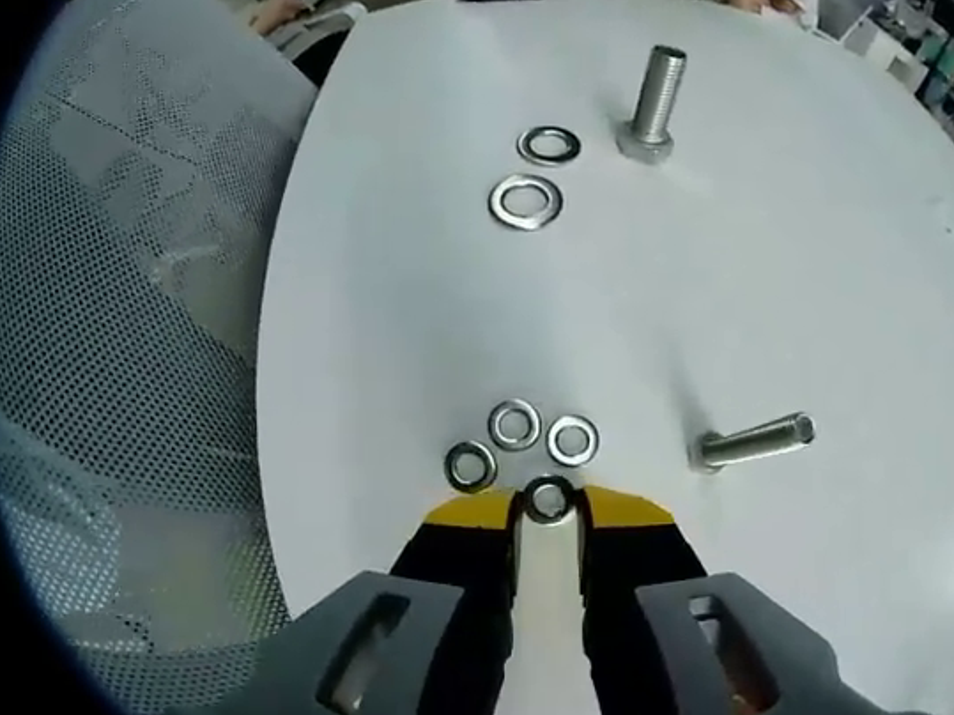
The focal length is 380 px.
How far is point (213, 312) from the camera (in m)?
0.158
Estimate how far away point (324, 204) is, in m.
0.185
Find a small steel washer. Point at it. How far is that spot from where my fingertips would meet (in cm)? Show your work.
Where the fingertips would meet: at (562, 477), depth ≈ 12.8 cm
Small steel washer: at (569, 422), depth ≈ 13.8 cm
Forward = object depth - fingertip depth = 13.8 - 12.8 = 1.0 cm
Right of the fingertips ≈ 0.3 cm
Down from the fingertips ≈ -1.8 cm
Total distance = √(forward² + right² + down²) = √(1.0² + 0.3² + (-1.8)²) = 2.1 cm
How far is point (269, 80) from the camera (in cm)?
19.9
